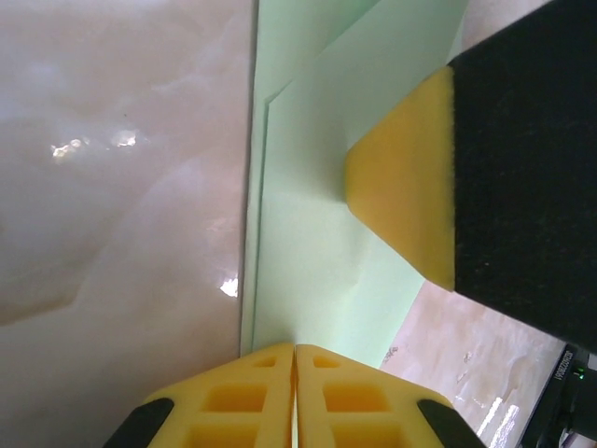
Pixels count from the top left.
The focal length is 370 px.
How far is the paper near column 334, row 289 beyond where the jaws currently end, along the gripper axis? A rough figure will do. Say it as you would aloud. Eighteen millimetres
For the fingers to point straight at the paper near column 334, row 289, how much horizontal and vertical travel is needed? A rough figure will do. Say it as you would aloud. Eleven millimetres right and ten millimetres up
